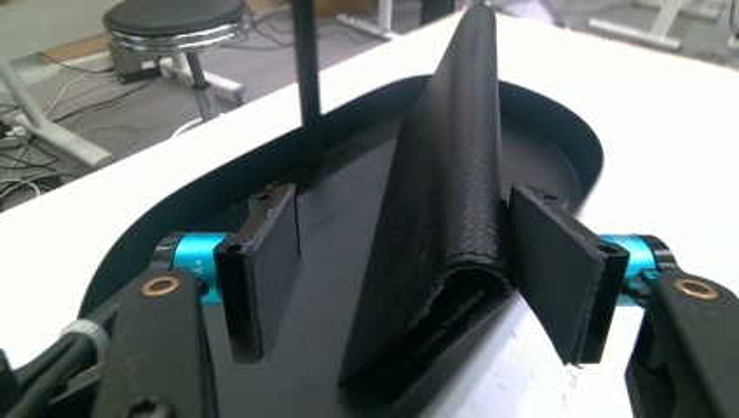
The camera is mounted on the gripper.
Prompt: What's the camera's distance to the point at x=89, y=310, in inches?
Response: 5 in

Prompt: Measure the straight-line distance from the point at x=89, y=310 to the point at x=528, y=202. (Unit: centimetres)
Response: 15 cm

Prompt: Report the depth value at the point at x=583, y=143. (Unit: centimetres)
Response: 24 cm

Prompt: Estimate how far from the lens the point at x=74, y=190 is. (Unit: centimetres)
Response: 26 cm

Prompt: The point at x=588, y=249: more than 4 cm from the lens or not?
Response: Yep

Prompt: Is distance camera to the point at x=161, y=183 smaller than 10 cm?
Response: Nope

